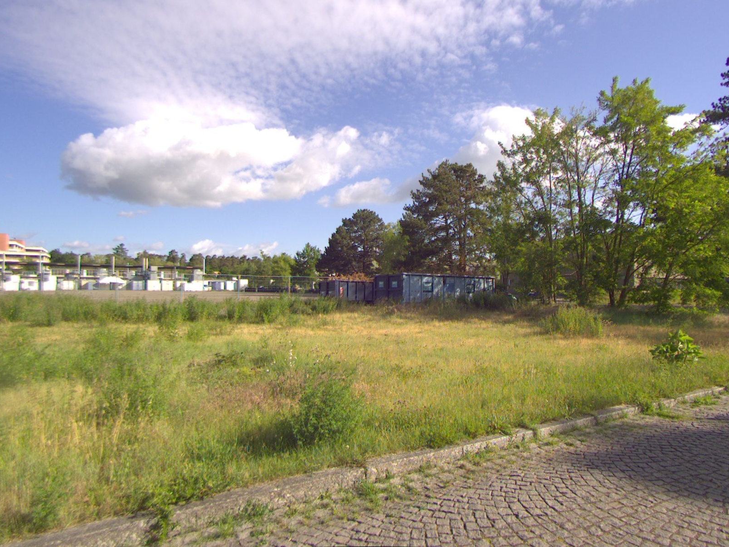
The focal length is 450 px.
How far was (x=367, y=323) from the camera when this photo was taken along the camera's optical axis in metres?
15.1

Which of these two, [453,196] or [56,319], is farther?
[453,196]

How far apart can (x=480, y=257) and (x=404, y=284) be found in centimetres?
4655

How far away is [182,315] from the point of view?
14.8m

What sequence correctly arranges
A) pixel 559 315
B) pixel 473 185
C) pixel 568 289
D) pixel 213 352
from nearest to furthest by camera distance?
pixel 213 352
pixel 559 315
pixel 568 289
pixel 473 185

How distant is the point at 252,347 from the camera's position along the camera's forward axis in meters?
9.32

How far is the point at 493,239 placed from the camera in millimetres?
22954

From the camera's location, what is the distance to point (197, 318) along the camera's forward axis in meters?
12.8

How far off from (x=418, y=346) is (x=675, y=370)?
462 centimetres

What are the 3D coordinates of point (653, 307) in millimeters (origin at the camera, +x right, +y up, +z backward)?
(11506, -1315, -17595)

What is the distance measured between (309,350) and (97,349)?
3531mm

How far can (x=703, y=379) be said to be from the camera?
6.94 metres

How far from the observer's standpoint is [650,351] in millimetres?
7838

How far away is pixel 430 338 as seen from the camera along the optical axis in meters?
11.6

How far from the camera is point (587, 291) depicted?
2203cm

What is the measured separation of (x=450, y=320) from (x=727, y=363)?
8812 millimetres

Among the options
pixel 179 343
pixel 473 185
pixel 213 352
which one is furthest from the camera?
pixel 473 185

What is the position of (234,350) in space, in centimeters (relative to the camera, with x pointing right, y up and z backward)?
(-256, -147, -894)

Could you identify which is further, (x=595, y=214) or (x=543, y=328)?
(x=595, y=214)

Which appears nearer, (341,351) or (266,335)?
(341,351)

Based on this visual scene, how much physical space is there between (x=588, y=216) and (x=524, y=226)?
268cm

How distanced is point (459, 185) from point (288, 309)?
55.0m

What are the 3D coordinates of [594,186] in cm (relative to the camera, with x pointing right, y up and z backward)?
(1288, 468, -2487)
